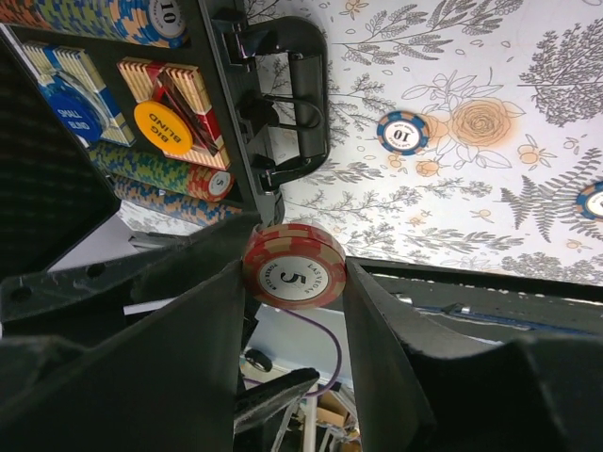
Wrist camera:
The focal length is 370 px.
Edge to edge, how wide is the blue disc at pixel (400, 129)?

3.8 cm

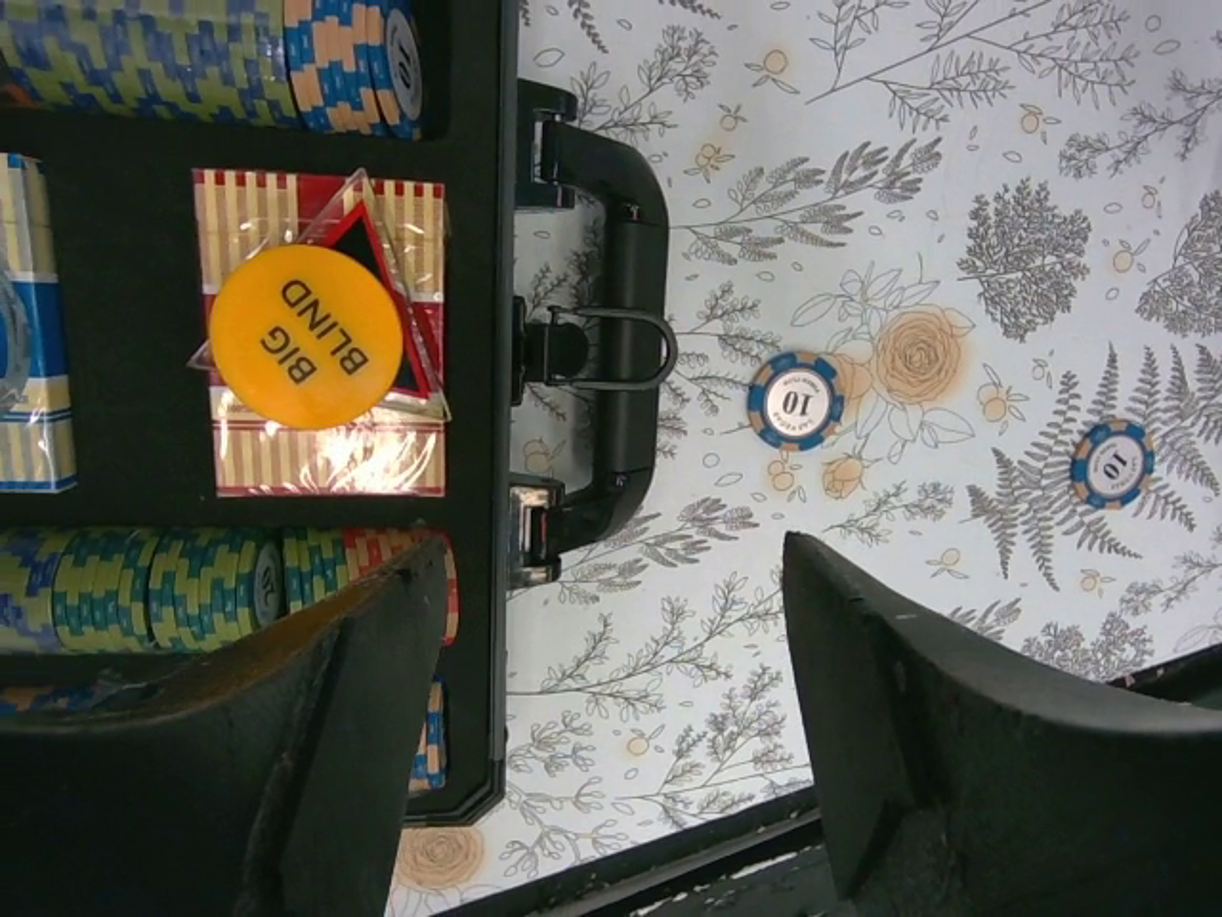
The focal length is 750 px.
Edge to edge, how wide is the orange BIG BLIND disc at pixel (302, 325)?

4.8 cm

